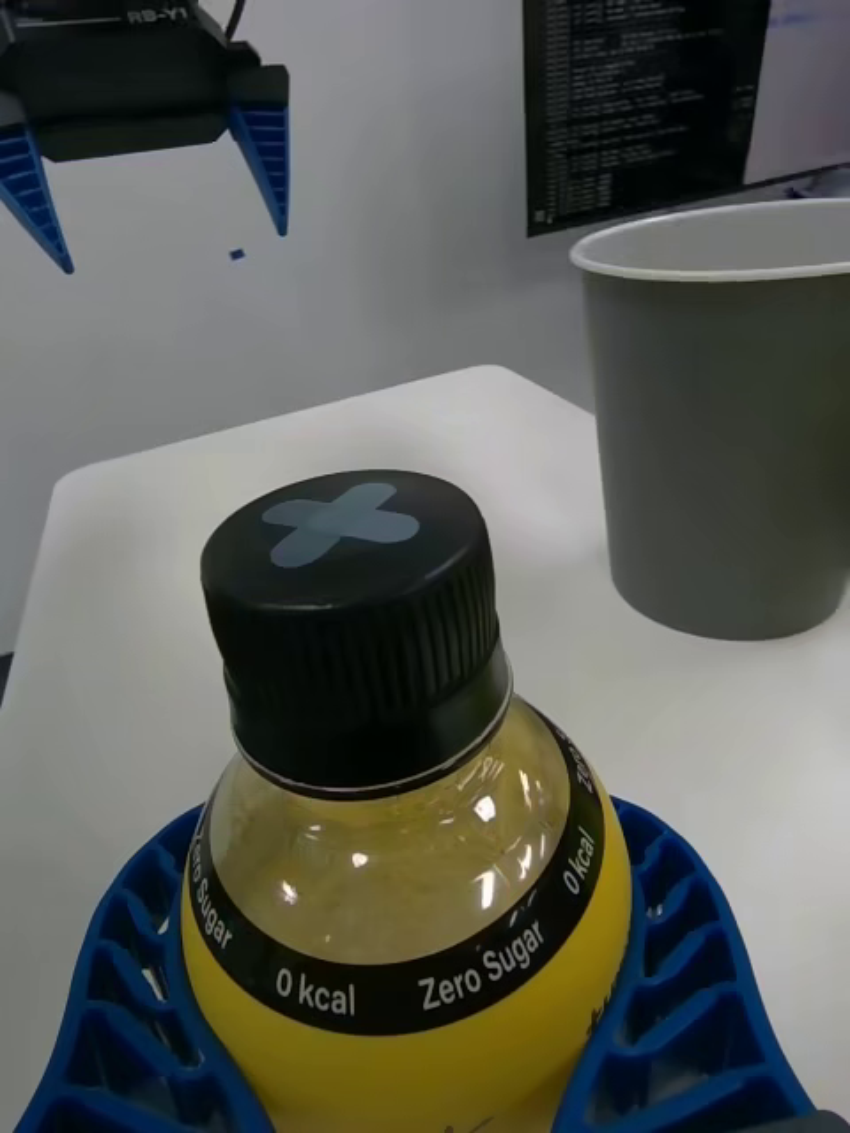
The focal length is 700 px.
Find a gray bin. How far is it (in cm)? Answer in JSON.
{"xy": [725, 427], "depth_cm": 35.9}
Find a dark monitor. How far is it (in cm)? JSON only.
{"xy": [649, 107], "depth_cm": 142.9}
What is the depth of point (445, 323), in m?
1.832
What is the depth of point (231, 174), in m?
1.487
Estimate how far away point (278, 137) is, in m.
0.371
